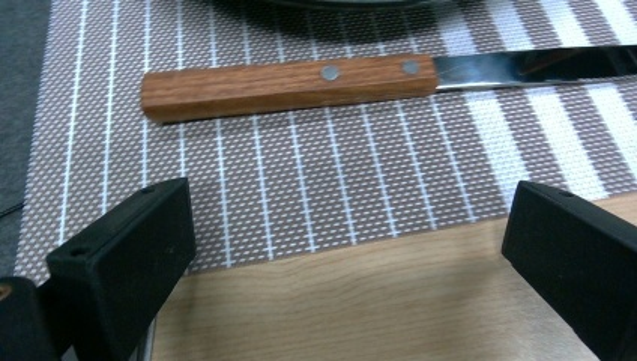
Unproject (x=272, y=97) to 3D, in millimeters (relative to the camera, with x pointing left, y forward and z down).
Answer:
(15, 103, -27)

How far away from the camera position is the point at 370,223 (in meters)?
0.100

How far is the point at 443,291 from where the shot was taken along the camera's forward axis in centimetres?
9.4

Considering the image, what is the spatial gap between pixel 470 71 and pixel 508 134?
2.6 centimetres

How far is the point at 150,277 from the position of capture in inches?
2.65

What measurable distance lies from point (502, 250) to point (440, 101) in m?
0.053

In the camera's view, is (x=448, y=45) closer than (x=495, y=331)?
No

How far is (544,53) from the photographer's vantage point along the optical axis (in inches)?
4.71

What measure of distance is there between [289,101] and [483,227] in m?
0.073

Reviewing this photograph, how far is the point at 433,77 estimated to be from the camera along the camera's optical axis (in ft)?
0.352

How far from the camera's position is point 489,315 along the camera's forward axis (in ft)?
0.300

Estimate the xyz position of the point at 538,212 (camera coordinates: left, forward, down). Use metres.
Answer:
(-0.051, 0.075, 0.007)

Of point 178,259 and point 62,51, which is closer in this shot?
point 178,259

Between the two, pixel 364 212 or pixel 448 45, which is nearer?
pixel 364 212

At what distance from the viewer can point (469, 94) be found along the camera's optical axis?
0.116 m

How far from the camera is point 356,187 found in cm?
10.4

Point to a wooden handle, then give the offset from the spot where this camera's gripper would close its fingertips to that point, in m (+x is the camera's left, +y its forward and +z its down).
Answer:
[289, 84], offset (0.019, -0.010, -0.038)

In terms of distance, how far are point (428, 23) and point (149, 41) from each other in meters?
0.108
